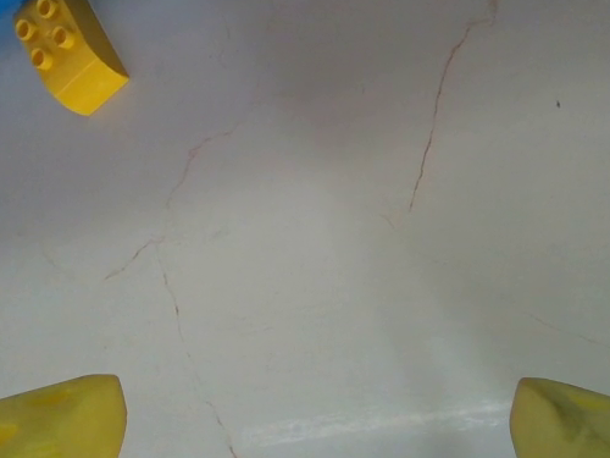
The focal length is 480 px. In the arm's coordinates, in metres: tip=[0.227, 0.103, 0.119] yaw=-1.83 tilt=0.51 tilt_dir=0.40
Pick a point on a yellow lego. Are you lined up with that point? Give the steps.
Yellow lego: pixel (59, 29)
Going straight down, the gripper lands at: (403, 293)
Offset right in the picture ≈ -0.151 m
Offset up in the picture ≈ 0.114 m
Picture right, in the arm's axes = (cos(yaw), sin(yaw)) = (cos(-1.83), sin(-1.83)) = (-0.256, -0.967)
Picture up, in the arm's axes = (-sin(yaw), cos(yaw)) = (0.967, -0.256)
Move = offset right × picture right + offset up × picture up = -0.151 × (-0.256, -0.967) + 0.114 × (0.967, -0.256) = (0.149, 0.117) m
Goal = tip + move = (0.227, 0.103) + (0.149, 0.117) = (0.376, 0.220) m
Distance to move = √(0.149² + 0.117²) = 0.189 m
Lined up (within 0.02 m)? 0.189 ≥ 0.02, so no
